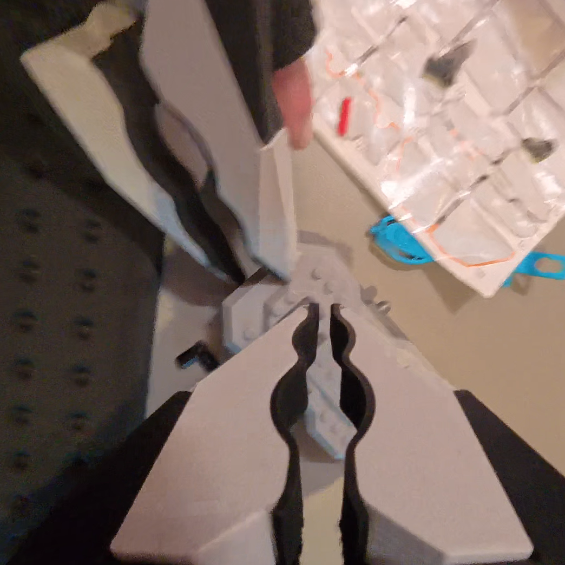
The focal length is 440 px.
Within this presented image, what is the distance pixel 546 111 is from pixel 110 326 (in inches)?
9.33

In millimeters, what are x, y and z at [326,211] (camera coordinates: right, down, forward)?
(24, -32, 226)

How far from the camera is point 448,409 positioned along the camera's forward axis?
0.084 meters

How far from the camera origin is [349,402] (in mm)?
104

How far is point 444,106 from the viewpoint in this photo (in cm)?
22.3

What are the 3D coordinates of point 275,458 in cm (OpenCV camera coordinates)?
(-0.1, 3.3, 7.5)

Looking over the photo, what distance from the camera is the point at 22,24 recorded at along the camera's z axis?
0.145 meters

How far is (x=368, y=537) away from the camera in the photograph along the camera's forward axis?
0.064 meters

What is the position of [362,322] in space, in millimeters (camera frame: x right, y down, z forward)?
(23, 13, 119)

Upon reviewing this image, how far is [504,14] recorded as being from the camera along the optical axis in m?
0.224

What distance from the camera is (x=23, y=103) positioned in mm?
203

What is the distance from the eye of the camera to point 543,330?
0.229 m

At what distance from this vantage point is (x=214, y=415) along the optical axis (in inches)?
3.40
